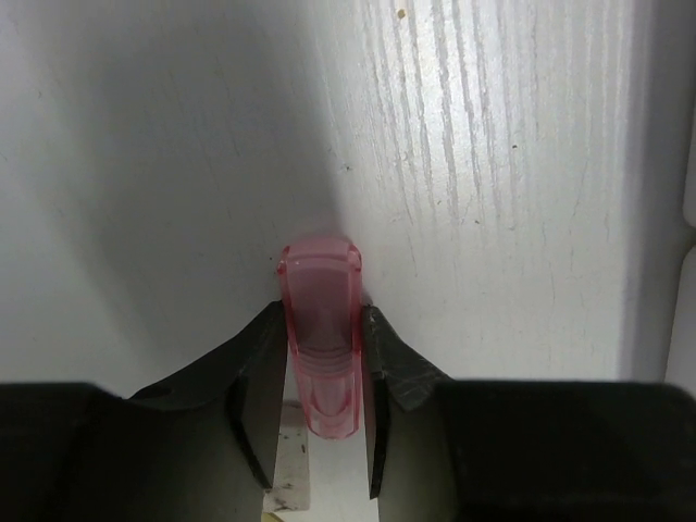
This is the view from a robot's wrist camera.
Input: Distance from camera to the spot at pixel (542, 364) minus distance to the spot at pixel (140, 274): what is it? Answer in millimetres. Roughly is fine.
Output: The difference in camera distance, the spot at pixel (542, 364) minus the spot at pixel (140, 274), is 26 mm.
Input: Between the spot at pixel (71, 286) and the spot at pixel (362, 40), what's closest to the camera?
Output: Between the spot at pixel (71, 286) and the spot at pixel (362, 40), the lens is nearest to the spot at pixel (362, 40).
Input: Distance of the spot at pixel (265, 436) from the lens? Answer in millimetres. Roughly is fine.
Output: The scene depth at the spot at pixel (265, 436) is 99 mm.
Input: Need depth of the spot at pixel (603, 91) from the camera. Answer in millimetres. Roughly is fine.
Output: From where the picture was taken, the spot at pixel (603, 91) is about 120 mm away.
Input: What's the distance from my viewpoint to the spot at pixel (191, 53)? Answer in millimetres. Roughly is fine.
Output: The z-distance from the camera to the spot at pixel (191, 53) is 111 mm.
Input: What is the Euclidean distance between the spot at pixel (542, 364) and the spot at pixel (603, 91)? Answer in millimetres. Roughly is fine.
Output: The spot at pixel (542, 364) and the spot at pixel (603, 91) are 101 mm apart.
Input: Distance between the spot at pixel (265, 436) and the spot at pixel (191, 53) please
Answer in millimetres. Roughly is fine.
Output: The distance from the spot at pixel (265, 436) to the spot at pixel (191, 53) is 98 mm.
